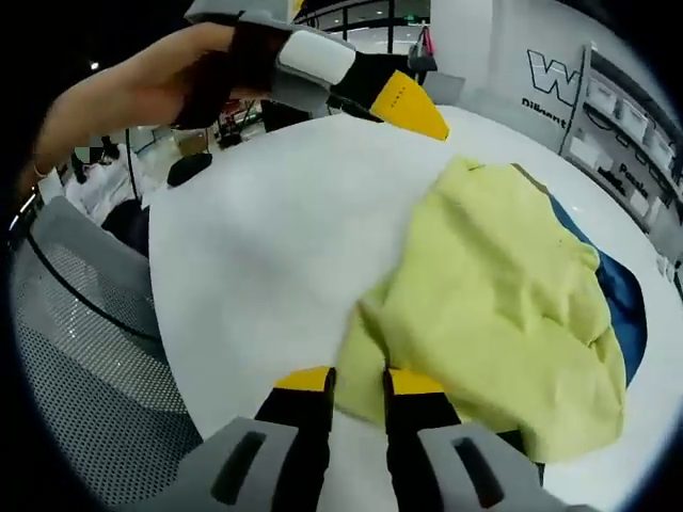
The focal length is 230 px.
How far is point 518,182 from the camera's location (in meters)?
0.242

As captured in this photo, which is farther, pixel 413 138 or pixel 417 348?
pixel 413 138

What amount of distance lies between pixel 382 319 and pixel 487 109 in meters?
1.175

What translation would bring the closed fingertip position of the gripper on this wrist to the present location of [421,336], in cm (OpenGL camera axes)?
(2.7, 1.6, 0.5)

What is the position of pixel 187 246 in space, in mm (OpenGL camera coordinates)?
(-177, 22, -191)

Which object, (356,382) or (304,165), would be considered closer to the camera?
(356,382)

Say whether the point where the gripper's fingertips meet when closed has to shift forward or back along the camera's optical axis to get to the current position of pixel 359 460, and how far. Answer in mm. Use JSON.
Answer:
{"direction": "back", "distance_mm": 40}

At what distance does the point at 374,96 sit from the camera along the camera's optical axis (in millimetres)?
88

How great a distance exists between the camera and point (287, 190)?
24.3 centimetres

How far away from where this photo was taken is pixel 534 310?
0.453 ft

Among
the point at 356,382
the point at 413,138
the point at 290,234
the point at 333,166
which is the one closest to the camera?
the point at 356,382

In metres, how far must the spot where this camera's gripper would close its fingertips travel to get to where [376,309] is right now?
0.031

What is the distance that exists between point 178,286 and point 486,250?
267 mm

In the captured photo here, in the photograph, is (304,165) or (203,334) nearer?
(203,334)

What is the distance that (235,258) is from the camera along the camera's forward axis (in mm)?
177

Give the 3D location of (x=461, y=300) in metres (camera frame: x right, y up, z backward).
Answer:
(0.076, -0.023, -0.146)

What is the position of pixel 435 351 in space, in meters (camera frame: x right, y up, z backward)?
(0.048, -0.049, -0.120)

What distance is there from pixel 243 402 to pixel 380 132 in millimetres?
463

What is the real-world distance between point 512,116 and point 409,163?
945 mm

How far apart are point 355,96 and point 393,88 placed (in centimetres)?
2.0

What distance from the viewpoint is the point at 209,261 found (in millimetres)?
176

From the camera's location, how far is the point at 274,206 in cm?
22.3

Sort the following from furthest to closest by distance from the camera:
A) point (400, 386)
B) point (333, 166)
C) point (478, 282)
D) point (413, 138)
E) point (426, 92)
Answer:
1. point (426, 92)
2. point (413, 138)
3. point (333, 166)
4. point (478, 282)
5. point (400, 386)

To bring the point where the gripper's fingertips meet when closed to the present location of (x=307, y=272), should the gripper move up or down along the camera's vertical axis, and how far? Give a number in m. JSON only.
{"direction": "up", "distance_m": 0.052}

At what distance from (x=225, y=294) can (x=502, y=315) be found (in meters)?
0.210

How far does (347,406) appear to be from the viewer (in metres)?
0.108

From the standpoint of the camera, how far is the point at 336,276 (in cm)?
16.4
